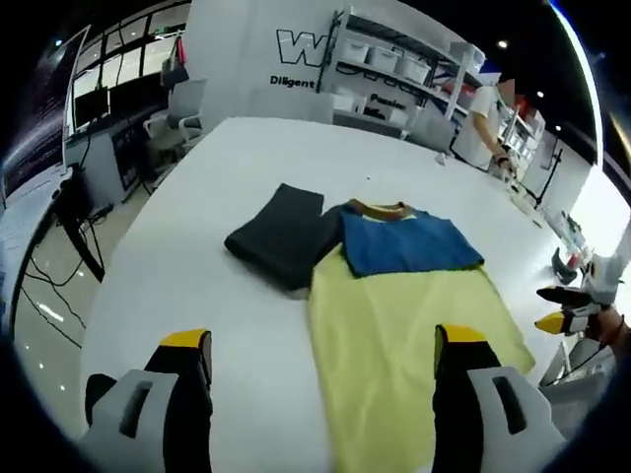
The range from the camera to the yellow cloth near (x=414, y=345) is eight inches.
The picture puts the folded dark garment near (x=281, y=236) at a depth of eleven inches.
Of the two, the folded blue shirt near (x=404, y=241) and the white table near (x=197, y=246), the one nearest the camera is the white table.
